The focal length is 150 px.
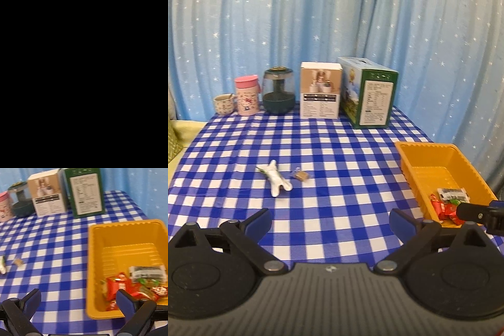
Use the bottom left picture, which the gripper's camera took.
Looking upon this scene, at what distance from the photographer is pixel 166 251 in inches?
13.89

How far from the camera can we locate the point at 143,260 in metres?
0.389

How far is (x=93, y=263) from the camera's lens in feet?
1.052

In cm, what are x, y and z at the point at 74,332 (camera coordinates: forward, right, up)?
(27.3, -1.8, -15.6)

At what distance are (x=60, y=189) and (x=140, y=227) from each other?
368mm

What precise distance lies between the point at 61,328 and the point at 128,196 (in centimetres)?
65.7

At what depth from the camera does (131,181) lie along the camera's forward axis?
2.575ft

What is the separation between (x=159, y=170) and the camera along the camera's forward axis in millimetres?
686

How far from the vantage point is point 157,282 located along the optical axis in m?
0.298

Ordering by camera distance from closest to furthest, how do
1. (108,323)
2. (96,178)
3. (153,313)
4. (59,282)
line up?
(153,313)
(108,323)
(59,282)
(96,178)

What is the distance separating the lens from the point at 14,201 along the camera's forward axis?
687 mm

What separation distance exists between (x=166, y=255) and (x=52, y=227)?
0.409 meters

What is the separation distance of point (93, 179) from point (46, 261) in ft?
1.057

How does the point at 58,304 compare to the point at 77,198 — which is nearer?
the point at 58,304

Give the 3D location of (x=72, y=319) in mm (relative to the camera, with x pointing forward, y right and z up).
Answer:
(297, -23, -137)

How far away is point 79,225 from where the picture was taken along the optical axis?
55.9 cm

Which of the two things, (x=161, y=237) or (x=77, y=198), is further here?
(x=77, y=198)

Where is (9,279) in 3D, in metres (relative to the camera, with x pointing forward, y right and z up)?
(0.408, -0.215, -0.078)

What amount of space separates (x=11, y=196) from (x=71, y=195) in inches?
13.64

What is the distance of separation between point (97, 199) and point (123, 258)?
0.867ft

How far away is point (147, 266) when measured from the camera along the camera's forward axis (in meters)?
0.372

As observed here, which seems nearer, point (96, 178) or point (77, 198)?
point (96, 178)

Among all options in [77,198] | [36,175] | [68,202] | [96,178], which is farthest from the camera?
[68,202]
